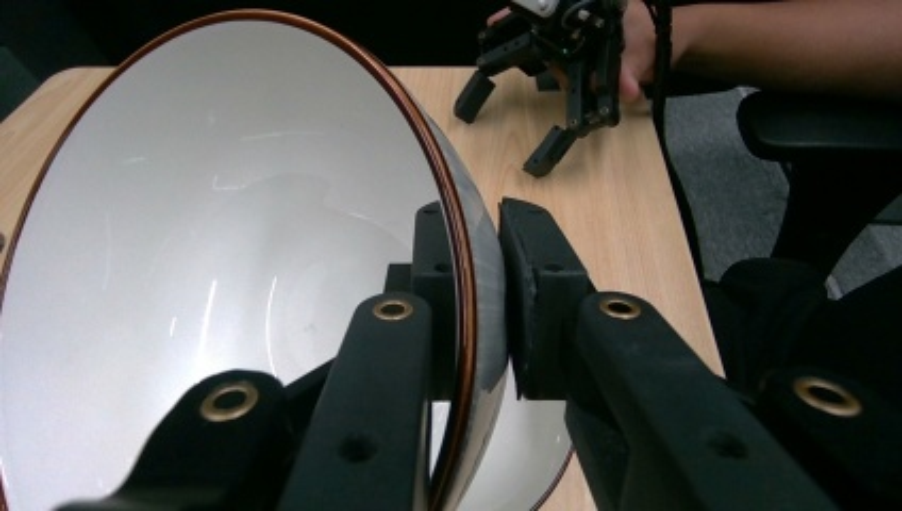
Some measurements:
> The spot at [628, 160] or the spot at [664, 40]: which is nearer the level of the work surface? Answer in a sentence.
The spot at [628, 160] is lower.
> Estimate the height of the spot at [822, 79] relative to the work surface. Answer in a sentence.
It's 1.8 cm up.
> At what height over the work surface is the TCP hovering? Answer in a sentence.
The drop is 16.9 cm.
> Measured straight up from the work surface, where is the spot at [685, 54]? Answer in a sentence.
Its height is 3.5 cm.
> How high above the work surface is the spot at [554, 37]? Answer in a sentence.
Its height is 8.0 cm.
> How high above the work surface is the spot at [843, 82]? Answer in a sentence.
It's 1.5 cm up.
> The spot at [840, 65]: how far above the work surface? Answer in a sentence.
It's 3.0 cm up.
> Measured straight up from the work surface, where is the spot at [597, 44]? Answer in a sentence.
Its height is 8.0 cm.
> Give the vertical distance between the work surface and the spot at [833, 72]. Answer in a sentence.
It's 2.4 cm up.
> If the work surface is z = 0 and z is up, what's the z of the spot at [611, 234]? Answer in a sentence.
It's 0.0 cm up.
